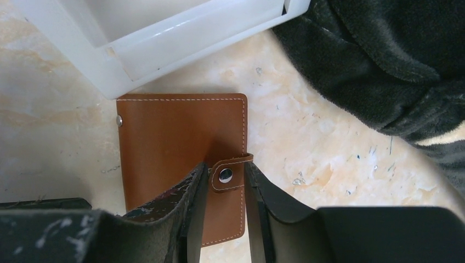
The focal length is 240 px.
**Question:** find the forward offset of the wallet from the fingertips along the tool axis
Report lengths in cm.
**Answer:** 1.4 centimetres.

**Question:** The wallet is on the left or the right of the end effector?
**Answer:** Left.

